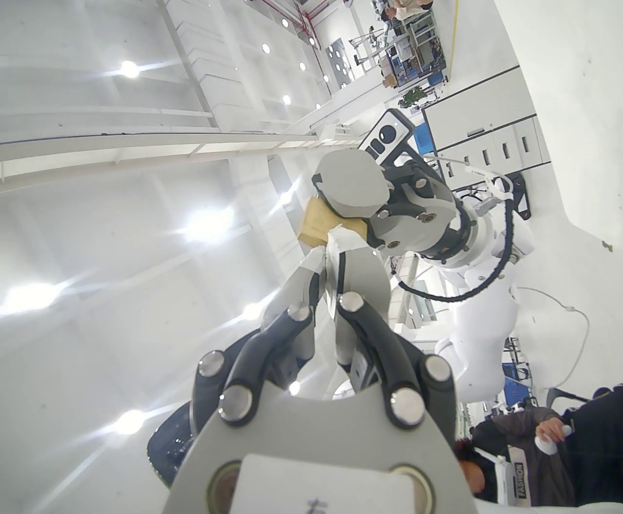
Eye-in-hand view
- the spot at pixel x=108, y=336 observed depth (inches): 93.4
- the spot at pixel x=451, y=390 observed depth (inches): 2.7
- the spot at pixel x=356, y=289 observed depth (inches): 4.0
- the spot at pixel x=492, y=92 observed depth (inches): 67.5
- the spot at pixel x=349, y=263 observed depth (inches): 4.1
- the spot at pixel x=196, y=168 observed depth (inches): 138.1
